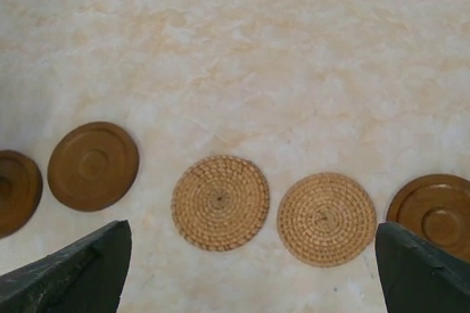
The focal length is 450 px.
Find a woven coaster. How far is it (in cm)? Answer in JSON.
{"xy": [326, 217], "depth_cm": 45.4}
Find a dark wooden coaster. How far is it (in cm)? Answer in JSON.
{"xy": [447, 209], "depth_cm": 43.7}
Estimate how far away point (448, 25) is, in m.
0.519
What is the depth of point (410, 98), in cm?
49.3
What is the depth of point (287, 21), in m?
0.555
